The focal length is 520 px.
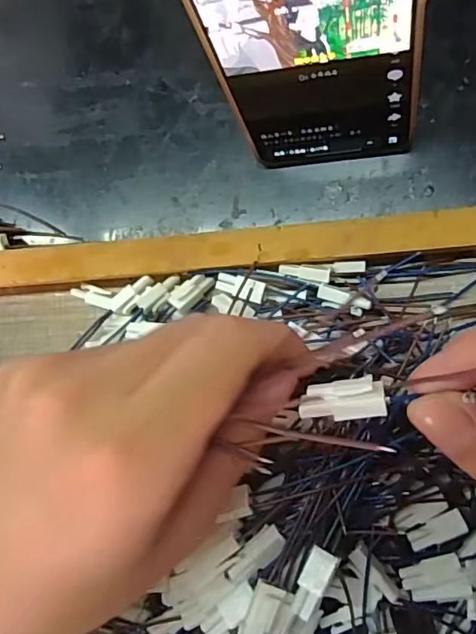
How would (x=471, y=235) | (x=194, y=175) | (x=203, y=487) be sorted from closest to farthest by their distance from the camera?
(x=203, y=487) → (x=471, y=235) → (x=194, y=175)

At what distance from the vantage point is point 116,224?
0.306 metres

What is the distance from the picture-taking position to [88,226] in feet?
1.019

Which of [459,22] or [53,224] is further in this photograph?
[53,224]

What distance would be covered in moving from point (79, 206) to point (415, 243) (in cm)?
18.9

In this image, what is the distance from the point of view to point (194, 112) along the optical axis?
11.59 inches

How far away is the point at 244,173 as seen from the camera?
28.5 cm

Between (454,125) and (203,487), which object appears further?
(454,125)

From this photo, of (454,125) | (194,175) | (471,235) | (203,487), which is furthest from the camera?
(194,175)

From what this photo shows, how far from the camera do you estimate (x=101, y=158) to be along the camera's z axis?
0.308 meters

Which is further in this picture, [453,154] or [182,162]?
[182,162]

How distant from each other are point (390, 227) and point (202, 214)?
10.4 cm

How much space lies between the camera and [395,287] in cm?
25.9

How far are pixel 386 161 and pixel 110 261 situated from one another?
0.150 m

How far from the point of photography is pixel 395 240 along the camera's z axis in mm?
240

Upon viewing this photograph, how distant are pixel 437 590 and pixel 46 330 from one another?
0.796 feet

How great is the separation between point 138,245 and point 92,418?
144mm

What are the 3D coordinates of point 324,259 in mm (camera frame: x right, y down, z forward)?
(42, -28, 250)

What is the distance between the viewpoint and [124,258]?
0.276 metres

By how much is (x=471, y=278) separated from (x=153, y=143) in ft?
0.606

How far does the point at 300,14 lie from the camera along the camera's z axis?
0.183 m

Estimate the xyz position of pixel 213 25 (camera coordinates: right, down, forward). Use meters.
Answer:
(-0.008, -0.102, 0.191)

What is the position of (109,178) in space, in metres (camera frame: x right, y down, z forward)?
(-0.071, -0.077, 0.307)
